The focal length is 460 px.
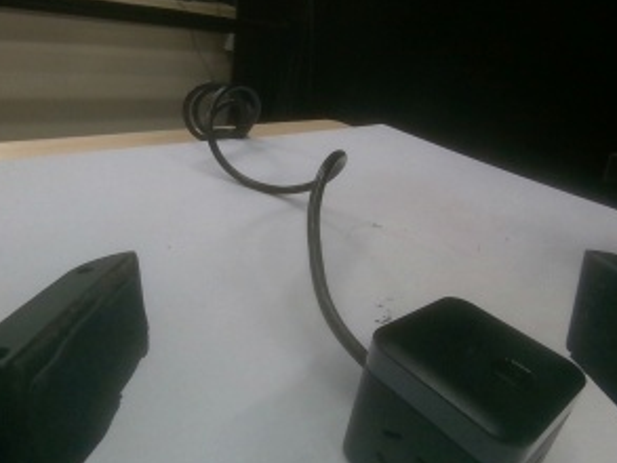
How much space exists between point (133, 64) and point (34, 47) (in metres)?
0.29

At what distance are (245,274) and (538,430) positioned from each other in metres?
0.19

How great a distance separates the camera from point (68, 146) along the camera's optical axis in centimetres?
46.6

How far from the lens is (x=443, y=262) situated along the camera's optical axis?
34.6 centimetres

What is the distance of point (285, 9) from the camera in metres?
1.37

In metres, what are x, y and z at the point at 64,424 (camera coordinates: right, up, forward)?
(-0.033, -0.026, 0.061)

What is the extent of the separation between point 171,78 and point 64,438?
1708 millimetres

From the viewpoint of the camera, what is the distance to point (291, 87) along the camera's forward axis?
54.93 inches

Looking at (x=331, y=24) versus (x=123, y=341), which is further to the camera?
(x=331, y=24)

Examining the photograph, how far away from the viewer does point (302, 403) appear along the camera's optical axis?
0.657 feet

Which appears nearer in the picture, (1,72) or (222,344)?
(222,344)

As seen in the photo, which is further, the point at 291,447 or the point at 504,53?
the point at 504,53

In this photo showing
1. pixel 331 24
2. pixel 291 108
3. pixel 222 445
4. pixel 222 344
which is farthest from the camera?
pixel 291 108

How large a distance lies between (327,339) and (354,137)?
0.42m

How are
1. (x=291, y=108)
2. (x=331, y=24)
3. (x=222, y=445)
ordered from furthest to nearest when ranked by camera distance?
(x=291, y=108)
(x=331, y=24)
(x=222, y=445)

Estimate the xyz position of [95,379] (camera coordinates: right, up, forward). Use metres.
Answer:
(-0.032, -0.023, 0.069)

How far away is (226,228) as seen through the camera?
0.33 meters

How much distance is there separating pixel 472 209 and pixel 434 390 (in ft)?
1.16

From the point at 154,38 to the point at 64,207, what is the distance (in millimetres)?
1385

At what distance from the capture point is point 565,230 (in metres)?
0.46

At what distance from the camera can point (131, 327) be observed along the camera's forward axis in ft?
0.27

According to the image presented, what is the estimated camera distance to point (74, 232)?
287 mm

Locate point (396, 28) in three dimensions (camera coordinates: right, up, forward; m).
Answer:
(0.198, 0.455, 1.028)
